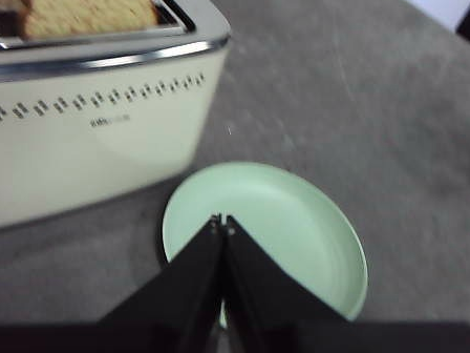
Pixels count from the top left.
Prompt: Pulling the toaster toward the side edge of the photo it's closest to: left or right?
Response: left

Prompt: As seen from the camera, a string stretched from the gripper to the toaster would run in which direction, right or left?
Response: left

